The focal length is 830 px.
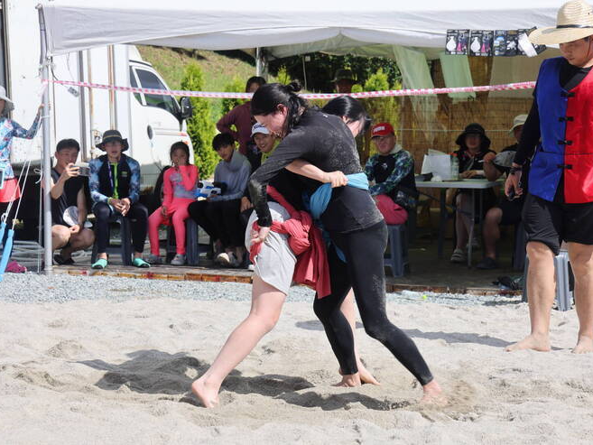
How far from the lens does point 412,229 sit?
893 cm

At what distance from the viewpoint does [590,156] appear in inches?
177

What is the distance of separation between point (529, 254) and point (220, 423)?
215cm

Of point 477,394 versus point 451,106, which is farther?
point 451,106

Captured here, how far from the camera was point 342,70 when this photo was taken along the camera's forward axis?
10.3m

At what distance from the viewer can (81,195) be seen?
8.29 metres

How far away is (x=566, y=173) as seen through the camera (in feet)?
14.7

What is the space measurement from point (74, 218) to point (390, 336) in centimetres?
531

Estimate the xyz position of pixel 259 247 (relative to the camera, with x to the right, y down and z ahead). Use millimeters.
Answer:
(-157, 108, 3549)

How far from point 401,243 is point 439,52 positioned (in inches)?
182

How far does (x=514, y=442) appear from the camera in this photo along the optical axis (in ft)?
10.4

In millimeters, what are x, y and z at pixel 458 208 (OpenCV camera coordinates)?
(1595, -133, 8190)

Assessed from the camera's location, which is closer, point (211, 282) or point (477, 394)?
point (477, 394)

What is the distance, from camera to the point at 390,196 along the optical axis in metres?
7.56

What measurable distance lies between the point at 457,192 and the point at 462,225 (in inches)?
28.5

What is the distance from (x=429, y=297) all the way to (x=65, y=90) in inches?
207

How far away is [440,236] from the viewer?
28.4 ft

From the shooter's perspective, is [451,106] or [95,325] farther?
[451,106]

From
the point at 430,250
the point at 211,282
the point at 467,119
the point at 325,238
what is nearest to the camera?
the point at 325,238

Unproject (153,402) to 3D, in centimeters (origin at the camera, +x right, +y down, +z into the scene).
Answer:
(-64, 80, 372)

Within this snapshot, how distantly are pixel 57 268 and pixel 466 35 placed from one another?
4.22 m

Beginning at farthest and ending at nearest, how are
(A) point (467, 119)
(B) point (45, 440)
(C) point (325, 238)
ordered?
1. (A) point (467, 119)
2. (C) point (325, 238)
3. (B) point (45, 440)

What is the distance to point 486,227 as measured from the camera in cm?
786
